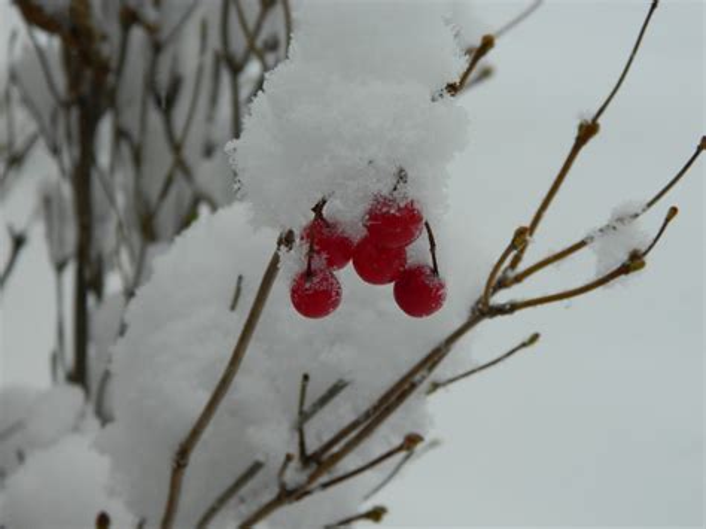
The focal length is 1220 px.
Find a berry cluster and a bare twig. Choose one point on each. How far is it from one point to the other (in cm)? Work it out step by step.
Berry cluster: pixel (368, 260), depth ≈ 19.3 cm
Bare twig: pixel (483, 365), depth ≈ 22.8 cm
Gap across the image ≈ 3.0 cm
Depth gap = 22.8 - 19.3 = 3.5 cm
Total distance = sqrt(gap across the image^2 + depth gap^2) = sqrt(3.0^2 + 3.5^2) = 4.6 cm
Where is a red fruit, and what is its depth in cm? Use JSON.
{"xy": [420, 291], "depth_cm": 20.2}
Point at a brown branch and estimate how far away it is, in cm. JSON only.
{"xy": [574, 292], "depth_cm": 20.7}
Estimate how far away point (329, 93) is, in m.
0.186
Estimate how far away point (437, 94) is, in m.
0.189
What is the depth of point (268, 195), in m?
0.189
